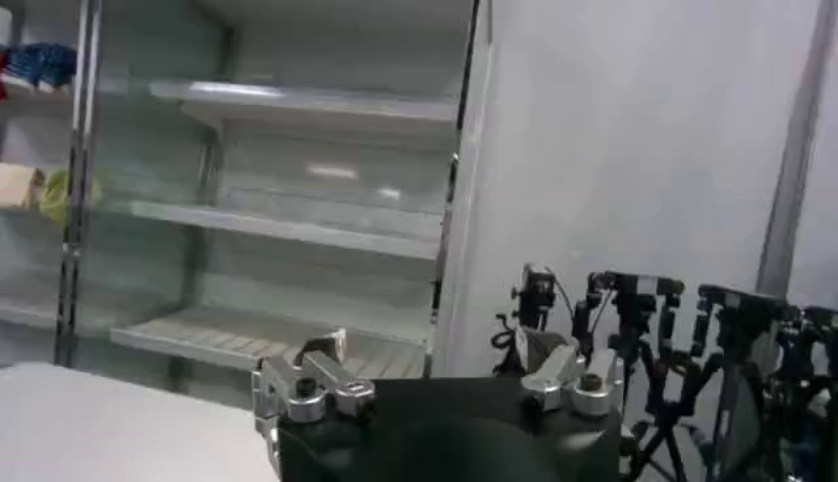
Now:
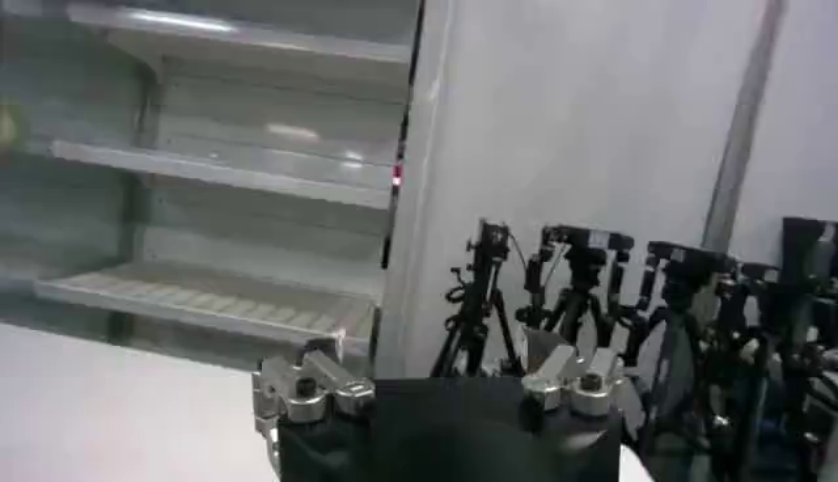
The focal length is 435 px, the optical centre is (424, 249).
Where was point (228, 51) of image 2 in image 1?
[285, 114]
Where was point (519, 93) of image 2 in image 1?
[558, 140]
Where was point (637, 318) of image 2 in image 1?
[691, 365]
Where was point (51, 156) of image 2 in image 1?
[130, 214]
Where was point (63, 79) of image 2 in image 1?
[143, 145]
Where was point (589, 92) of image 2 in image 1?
[630, 136]
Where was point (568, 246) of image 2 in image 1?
[615, 292]
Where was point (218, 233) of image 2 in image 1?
[271, 280]
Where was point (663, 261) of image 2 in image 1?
[716, 306]
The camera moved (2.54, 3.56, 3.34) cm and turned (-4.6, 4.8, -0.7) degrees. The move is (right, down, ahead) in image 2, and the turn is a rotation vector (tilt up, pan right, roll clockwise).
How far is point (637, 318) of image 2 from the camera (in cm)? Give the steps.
Same point in image 1: (691, 365)
Lens distortion: small
Without the rotation = (691, 365) rotated by (4.6, -4.8, 0.7) degrees = (638, 327)
Disparity in y = 327 - 318 = 9 px, too small to triangulate
Depth ~ 129.3 cm
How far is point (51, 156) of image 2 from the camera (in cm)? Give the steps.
Same point in image 1: (130, 214)
Lens distortion: small
Without the rotation = (130, 214) rotated by (4.6, -4.8, 0.7) degrees = (71, 171)
Disparity in x = 71 - 51 = 20 px
Pixels from centre = 71 - 424 = -353 px
Depth = (focal length * move right - pixels from centre * move ahead) / disparity = (435 * 2.54 - (-353) * 3.34) / 20 = (1104.9 - (-1179.02)) / 20 = 2283.92 / 20 = 114.2 cm
